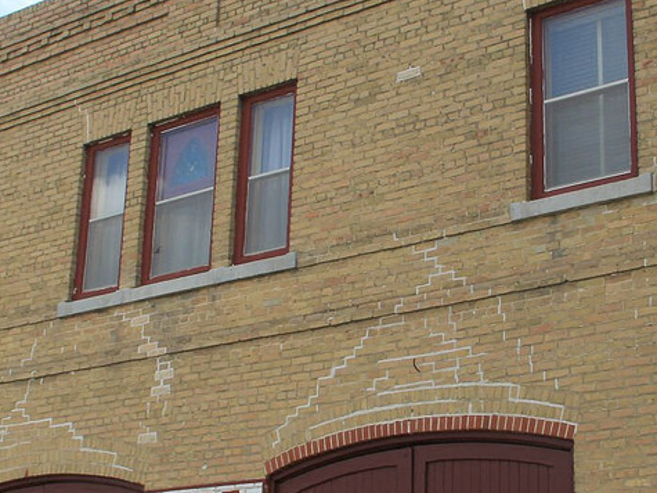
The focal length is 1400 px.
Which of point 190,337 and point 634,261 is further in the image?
point 190,337

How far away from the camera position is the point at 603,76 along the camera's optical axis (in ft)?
36.2

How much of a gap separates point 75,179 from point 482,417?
5553mm

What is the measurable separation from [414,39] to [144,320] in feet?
11.6

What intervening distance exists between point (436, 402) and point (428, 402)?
74mm

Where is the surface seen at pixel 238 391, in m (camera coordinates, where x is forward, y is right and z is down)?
(11.98, -0.77, 1.24)

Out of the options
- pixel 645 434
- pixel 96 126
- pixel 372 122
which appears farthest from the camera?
pixel 96 126

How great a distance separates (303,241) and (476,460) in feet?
8.42

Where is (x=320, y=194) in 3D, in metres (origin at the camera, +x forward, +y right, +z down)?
(12.12, -0.08, -0.44)

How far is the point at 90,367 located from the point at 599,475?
5306 millimetres

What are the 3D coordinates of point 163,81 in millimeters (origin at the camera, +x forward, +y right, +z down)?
(13754, -1618, -1621)

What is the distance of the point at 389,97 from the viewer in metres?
12.0

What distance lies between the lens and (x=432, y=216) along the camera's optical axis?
11.3 m

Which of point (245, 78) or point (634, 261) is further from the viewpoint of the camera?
point (245, 78)

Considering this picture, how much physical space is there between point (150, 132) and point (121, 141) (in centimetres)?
49

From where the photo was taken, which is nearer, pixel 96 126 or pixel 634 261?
pixel 634 261

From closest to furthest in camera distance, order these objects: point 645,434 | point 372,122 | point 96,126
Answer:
point 645,434, point 372,122, point 96,126

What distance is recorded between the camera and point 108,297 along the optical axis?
13.3m

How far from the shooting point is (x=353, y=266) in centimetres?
1162

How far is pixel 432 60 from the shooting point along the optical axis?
466 inches

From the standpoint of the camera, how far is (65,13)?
1482 centimetres

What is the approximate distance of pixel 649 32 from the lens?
10.7 meters

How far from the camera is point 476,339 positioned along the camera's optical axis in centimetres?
1074
